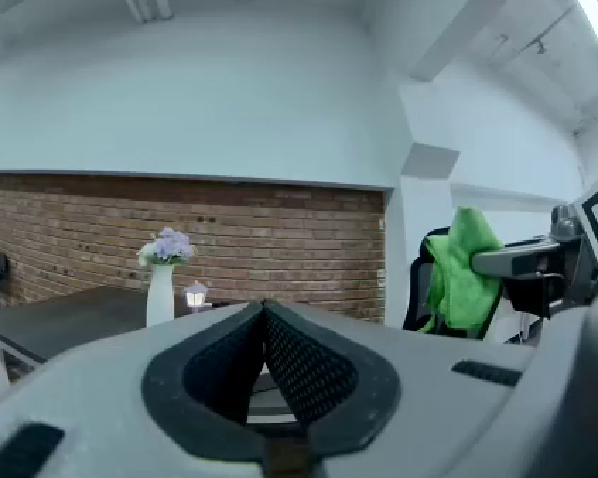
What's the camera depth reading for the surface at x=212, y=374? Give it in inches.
2.8 inches
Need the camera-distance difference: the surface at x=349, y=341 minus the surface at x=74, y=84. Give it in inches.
-25.9 inches
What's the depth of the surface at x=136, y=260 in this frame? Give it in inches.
39.7 inches
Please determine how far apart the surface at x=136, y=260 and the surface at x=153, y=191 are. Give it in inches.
16.6 inches
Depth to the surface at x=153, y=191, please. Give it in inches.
40.8 inches
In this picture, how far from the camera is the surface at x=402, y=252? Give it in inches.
47.7 inches
